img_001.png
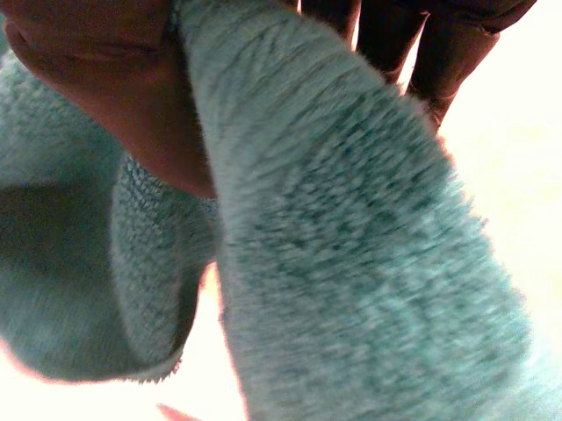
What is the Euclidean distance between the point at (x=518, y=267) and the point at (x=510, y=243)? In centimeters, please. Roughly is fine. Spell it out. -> four centimetres
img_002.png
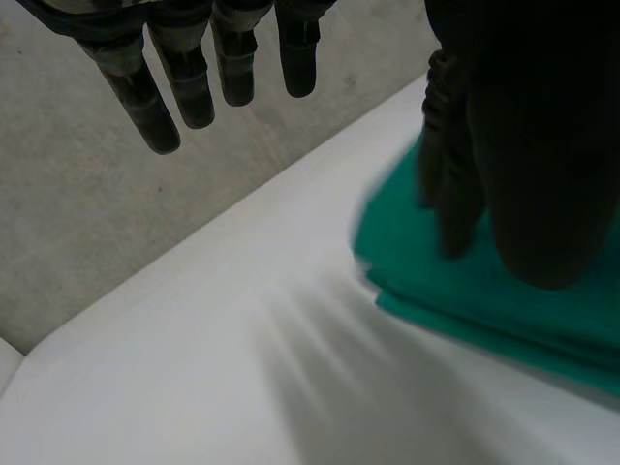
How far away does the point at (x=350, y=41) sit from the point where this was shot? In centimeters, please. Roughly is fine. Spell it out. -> seventy-three centimetres
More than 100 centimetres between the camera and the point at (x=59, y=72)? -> no
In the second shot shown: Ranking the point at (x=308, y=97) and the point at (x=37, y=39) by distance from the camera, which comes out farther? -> the point at (x=308, y=97)
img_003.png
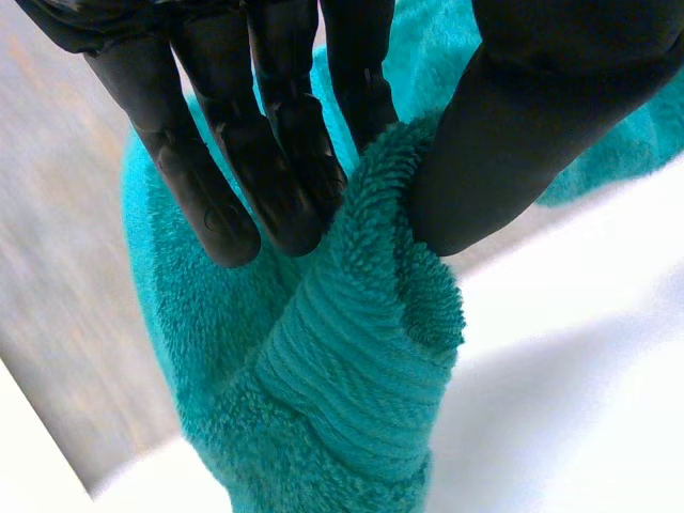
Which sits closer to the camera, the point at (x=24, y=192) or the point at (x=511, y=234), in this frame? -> the point at (x=24, y=192)
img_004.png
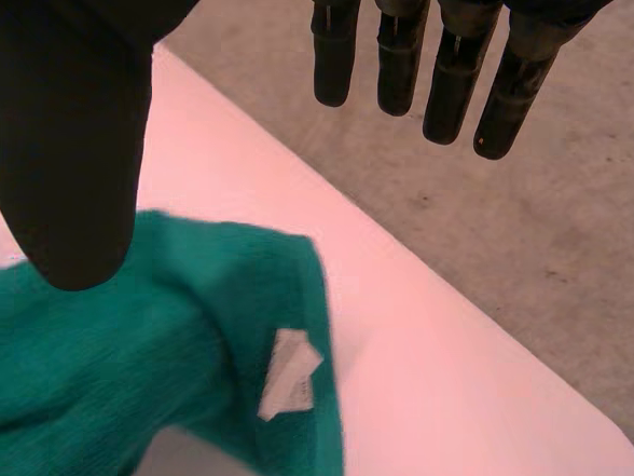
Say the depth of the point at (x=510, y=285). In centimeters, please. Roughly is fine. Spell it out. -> sixty-one centimetres
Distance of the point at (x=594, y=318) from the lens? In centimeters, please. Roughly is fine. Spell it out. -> fifty-seven centimetres
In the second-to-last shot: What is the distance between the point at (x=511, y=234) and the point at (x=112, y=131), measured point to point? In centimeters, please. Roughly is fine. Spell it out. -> sixty-six centimetres
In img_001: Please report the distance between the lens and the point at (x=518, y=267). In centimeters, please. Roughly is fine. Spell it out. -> fifty-two centimetres
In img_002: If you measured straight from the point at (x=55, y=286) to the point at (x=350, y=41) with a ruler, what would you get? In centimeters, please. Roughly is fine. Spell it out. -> seventy centimetres
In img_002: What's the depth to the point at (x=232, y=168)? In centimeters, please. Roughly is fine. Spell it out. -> seventy-one centimetres
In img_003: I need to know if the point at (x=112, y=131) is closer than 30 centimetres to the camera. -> no
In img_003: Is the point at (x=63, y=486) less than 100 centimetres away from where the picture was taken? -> yes
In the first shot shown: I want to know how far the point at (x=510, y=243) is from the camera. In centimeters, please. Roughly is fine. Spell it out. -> fifty-three centimetres
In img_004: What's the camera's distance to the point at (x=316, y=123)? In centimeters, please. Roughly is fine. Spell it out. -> sixty-eight centimetres
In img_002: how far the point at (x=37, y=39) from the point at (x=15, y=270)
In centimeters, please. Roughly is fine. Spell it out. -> thirty-seven centimetres
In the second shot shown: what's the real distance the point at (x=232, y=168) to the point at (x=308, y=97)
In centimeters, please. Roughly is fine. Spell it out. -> twenty centimetres
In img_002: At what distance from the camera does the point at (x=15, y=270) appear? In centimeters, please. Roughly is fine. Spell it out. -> sixty-two centimetres
